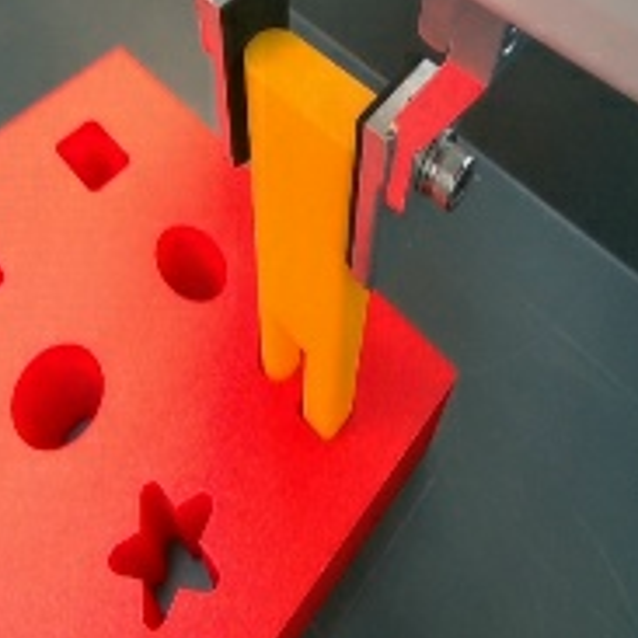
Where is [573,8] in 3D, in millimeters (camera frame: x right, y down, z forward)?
(32, -29, 69)

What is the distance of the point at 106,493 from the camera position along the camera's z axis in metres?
0.20

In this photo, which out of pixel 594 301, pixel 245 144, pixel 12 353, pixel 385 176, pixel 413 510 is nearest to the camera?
pixel 385 176

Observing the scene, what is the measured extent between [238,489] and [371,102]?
0.13 metres

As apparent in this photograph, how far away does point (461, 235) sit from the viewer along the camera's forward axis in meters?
0.33

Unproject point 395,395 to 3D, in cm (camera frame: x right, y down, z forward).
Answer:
(3.1, 2.3, 22.4)

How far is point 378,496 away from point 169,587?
0.307ft

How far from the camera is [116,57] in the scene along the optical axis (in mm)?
297

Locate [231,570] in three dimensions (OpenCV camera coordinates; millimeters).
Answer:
(-31, 66, 190)

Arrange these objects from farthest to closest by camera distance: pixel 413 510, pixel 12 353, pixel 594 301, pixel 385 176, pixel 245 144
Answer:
1. pixel 594 301
2. pixel 413 510
3. pixel 12 353
4. pixel 245 144
5. pixel 385 176

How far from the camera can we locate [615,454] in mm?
275

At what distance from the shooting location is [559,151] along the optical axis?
1.050 feet

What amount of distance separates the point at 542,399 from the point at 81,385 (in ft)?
0.74

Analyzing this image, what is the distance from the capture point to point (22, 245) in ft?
0.79

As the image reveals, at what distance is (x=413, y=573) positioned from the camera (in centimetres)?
24.3

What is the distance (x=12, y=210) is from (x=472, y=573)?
246 mm

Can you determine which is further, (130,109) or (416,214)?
(416,214)

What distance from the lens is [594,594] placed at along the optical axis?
246mm

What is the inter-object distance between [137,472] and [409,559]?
0.12m

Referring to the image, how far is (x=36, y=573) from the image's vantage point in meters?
0.18

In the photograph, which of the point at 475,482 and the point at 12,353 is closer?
the point at 12,353

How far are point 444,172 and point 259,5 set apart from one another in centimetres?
5.7

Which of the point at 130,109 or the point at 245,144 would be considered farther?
the point at 130,109
